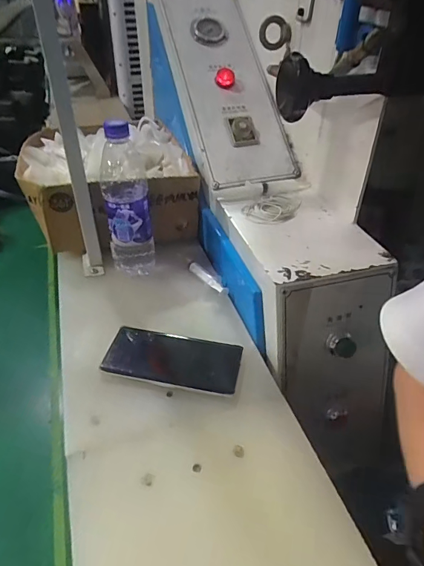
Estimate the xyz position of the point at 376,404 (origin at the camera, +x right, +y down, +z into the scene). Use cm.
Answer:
(21.7, 15.9, 54.4)

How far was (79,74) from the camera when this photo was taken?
1697 millimetres

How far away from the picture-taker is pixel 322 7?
0.546 meters

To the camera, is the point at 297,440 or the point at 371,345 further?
the point at 371,345

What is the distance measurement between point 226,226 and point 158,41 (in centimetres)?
48.4

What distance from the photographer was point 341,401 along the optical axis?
542mm

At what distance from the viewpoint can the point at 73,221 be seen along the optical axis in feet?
2.105

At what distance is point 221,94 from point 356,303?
444mm

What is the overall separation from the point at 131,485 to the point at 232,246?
33.0cm

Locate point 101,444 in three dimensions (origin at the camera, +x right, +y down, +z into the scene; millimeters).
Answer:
(-112, 164, 420)

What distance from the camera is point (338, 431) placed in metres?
0.551

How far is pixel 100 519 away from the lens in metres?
0.371

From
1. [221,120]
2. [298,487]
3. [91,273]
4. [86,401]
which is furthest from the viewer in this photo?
[221,120]

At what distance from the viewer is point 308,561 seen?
37.2 cm

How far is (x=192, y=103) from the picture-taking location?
70.5 cm

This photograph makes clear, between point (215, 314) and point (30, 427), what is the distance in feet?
0.859

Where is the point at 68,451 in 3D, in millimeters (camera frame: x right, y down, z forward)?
(-144, 170, 414)

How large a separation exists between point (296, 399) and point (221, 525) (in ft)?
0.631

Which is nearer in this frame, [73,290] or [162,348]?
[162,348]

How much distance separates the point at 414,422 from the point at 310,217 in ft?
1.178

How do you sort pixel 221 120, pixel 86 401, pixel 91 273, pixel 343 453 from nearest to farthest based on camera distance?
pixel 86 401, pixel 343 453, pixel 91 273, pixel 221 120

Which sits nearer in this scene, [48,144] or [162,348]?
[162,348]

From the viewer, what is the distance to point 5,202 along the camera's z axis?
35.38 inches
